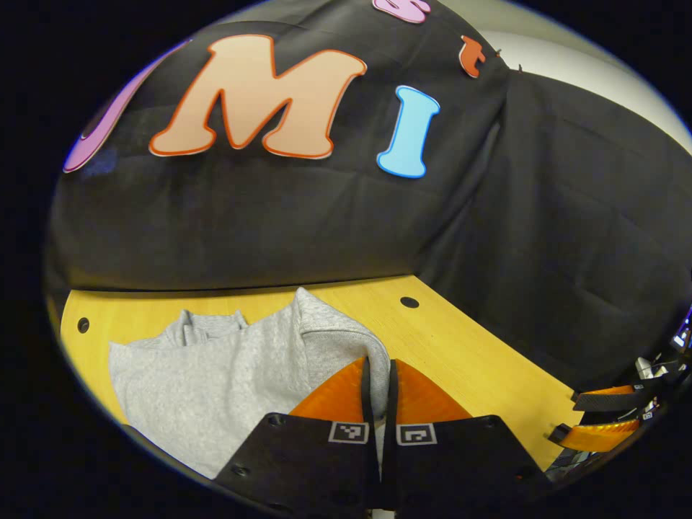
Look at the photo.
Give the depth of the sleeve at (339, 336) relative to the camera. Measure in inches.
5.6 in
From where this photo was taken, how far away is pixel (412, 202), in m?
0.547 m
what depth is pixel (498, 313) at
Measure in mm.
607 mm
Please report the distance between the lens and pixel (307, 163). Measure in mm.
388 mm
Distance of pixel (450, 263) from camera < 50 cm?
no
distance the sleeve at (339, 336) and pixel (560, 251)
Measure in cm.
68.6 cm
